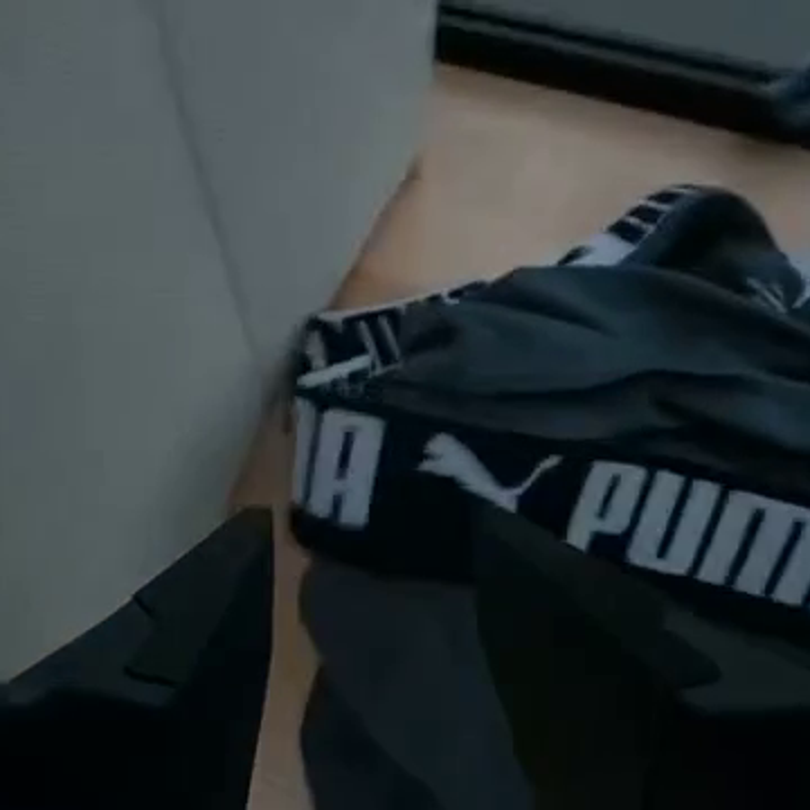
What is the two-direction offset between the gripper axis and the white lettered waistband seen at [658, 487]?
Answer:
0.072 meters to the right and 0.021 meters down
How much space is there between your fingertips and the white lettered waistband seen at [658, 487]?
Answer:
0.094 meters
